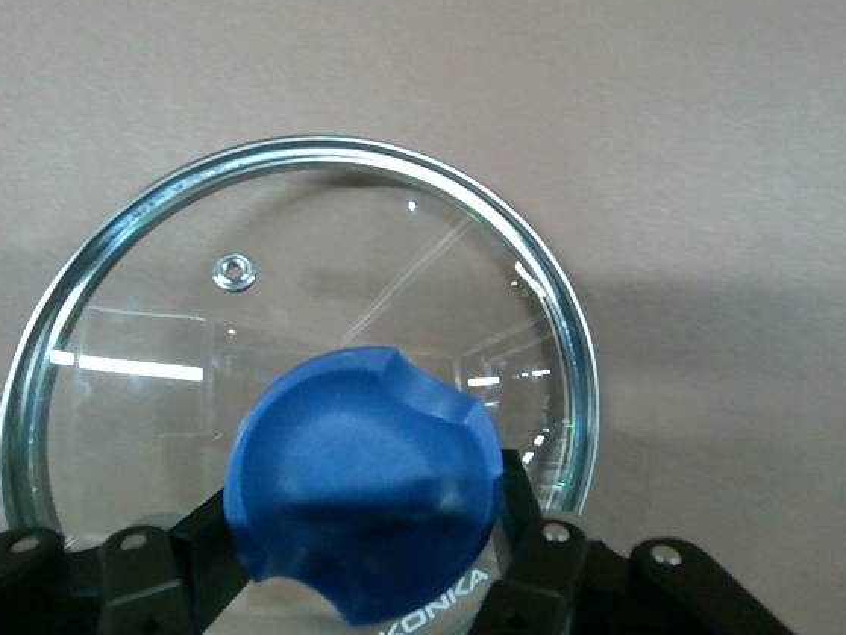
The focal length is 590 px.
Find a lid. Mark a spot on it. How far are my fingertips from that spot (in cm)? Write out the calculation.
Where the fingertips would meet: at (386, 499), depth ≈ 16.4 cm
Lid: at (275, 255), depth ≈ 19.8 cm
Ahead = object depth - fingertip depth = 19.8 - 16.4 = 3.4 cm
Right of the fingertips ≈ -3.9 cm
Down from the fingertips ≈ -7.0 cm
Distance = √(ahead² + right² + down²) = √(3.4² + (-3.9)² + (-7.0)²) = 8.7 cm
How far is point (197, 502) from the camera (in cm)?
20.3
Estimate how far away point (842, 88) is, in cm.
20.2
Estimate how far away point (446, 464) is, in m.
0.12
